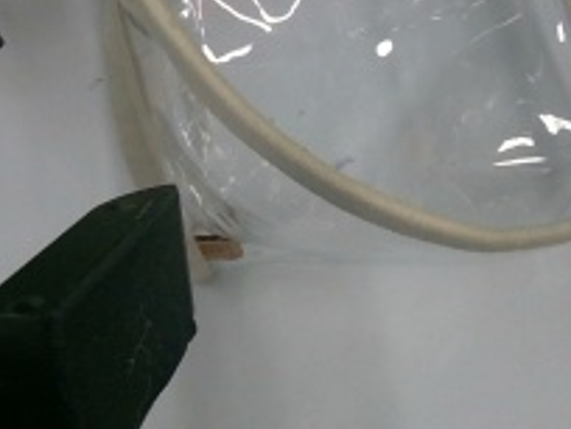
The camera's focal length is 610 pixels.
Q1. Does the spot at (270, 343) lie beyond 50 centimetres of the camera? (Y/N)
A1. N

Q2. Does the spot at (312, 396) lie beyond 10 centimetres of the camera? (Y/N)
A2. Y

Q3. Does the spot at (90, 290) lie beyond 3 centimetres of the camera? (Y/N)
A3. Y

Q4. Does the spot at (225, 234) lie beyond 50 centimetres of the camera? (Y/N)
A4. N

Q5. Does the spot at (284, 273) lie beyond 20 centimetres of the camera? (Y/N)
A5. Y

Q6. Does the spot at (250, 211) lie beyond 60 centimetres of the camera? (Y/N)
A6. N

